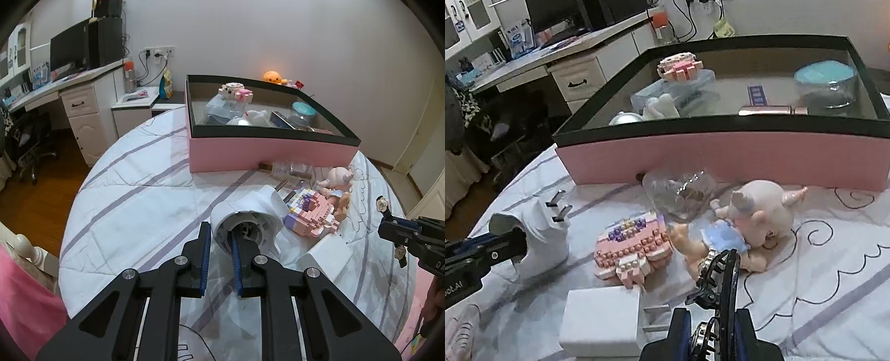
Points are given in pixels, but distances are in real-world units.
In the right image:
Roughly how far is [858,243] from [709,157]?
0.395 feet

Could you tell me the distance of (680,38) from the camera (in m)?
1.44

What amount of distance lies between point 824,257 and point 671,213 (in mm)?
113

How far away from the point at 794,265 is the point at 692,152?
0.359ft

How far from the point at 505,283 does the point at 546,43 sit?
180.6cm

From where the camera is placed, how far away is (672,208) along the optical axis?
22.9 cm

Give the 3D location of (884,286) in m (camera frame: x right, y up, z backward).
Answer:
(0.120, -0.054, -0.130)

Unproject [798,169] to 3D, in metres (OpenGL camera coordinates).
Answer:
(0.091, 0.010, -0.202)

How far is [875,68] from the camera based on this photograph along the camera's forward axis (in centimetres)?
102.8

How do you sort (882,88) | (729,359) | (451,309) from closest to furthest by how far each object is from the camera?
(729,359), (451,309), (882,88)

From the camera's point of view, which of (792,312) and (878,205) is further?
(878,205)

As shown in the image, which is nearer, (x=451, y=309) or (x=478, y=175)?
(x=451, y=309)

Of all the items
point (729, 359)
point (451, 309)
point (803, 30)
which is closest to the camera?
point (729, 359)

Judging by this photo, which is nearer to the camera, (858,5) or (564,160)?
(564,160)

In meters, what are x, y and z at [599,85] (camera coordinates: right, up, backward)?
(-0.282, 0.396, -1.196)

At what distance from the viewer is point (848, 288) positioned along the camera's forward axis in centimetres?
13.9

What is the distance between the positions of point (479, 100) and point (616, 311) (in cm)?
206.6

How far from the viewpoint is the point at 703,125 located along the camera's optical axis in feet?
0.69

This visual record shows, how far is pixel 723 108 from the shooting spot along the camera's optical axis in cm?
32.5

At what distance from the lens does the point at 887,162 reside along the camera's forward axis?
168 millimetres

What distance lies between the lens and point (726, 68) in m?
0.40

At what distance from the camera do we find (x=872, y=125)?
0.524ft

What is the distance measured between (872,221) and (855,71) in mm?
189
